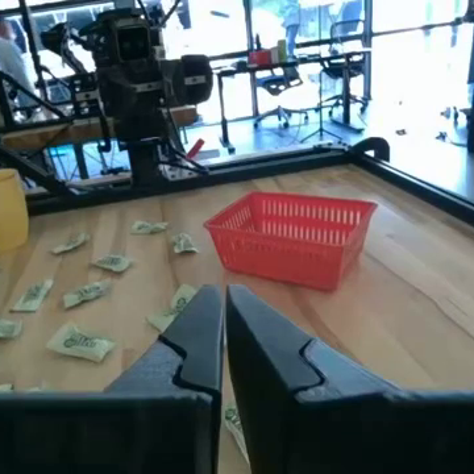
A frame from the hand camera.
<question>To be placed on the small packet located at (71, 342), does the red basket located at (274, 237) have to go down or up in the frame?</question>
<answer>down</answer>
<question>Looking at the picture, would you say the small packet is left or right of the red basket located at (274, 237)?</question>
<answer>left</answer>
